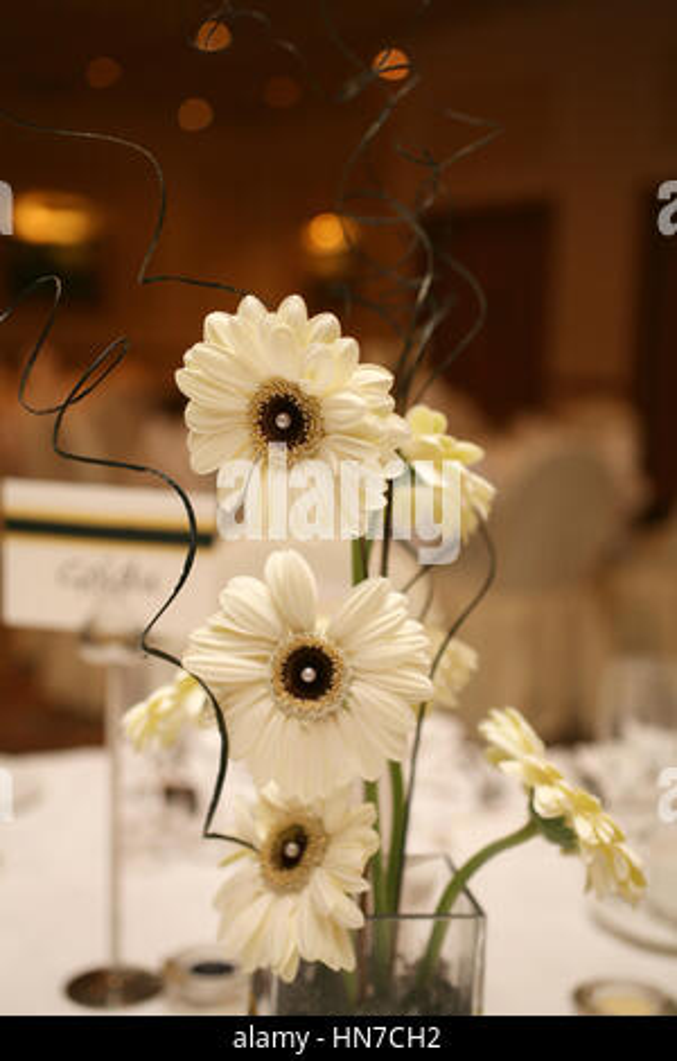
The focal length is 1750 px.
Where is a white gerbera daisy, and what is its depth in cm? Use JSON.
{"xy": [312, 678], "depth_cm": 70.9}
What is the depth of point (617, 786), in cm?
121.3
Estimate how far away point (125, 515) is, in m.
1.037
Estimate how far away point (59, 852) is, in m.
1.190
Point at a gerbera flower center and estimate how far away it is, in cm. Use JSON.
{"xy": [308, 678], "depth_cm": 70.8}
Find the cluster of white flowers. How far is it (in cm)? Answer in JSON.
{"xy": [328, 662], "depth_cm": 71.5}
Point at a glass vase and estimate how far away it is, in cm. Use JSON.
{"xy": [398, 960], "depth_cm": 81.1}
